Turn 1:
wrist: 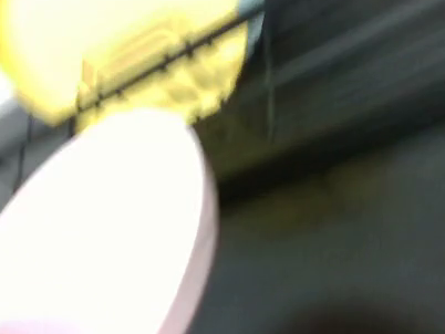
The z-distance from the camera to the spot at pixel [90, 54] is 513mm.
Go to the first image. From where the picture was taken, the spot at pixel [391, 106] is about 425mm away.
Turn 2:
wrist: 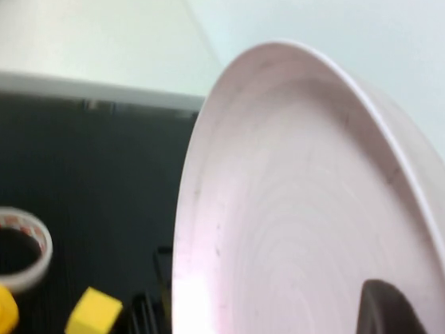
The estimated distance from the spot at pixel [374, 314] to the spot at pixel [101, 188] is 531mm.
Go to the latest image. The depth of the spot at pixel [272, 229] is 214mm.
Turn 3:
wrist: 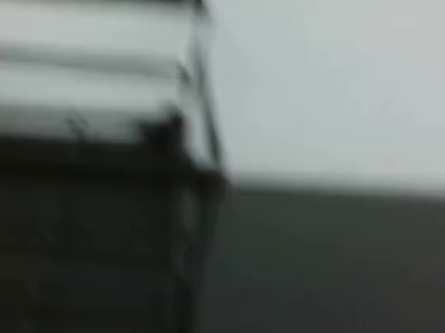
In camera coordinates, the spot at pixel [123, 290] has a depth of 486mm.
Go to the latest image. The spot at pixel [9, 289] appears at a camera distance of 475mm.
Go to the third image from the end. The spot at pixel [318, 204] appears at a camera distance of 420mm.
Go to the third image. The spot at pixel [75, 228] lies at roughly 544mm from the camera.
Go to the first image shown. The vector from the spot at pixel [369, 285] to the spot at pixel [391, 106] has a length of 117mm.
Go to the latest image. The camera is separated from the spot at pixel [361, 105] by 636mm.
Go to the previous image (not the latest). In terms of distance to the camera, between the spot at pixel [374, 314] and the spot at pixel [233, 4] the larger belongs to the spot at pixel [233, 4].
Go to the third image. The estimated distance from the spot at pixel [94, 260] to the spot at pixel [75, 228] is 39mm.
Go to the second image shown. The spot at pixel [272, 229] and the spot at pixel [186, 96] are 611mm apart.
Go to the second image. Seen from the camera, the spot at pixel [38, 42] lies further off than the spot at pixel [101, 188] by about 161mm.
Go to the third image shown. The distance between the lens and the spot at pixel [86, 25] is 603mm.
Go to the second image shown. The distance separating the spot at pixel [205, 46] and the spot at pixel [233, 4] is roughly 97mm.
